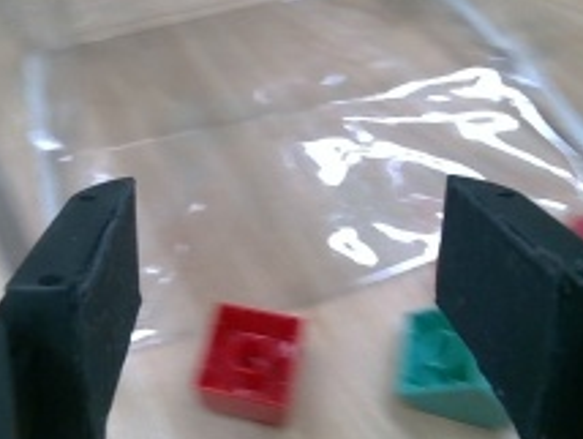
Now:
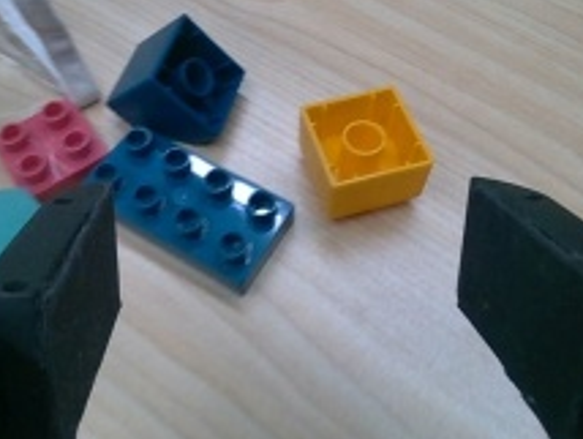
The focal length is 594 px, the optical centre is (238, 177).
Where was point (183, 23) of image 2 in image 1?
out of view
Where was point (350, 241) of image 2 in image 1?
out of view
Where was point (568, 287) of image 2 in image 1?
on the gripper
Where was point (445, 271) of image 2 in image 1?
out of view
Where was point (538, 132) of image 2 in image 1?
out of view
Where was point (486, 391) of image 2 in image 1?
out of view
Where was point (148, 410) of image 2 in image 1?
out of view
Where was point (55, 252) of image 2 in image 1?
on the gripper
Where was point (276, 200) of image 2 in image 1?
out of view
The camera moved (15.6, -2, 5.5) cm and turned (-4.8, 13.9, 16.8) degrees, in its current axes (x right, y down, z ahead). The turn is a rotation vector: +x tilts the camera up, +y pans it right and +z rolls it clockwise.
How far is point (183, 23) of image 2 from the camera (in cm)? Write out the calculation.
Same point in image 1: out of view, so can't triangulate
Depth by eye: about 20.3 cm
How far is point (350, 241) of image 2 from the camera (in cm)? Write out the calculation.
Same point in image 1: out of view, so can't triangulate
Depth by eye: about 18.6 cm
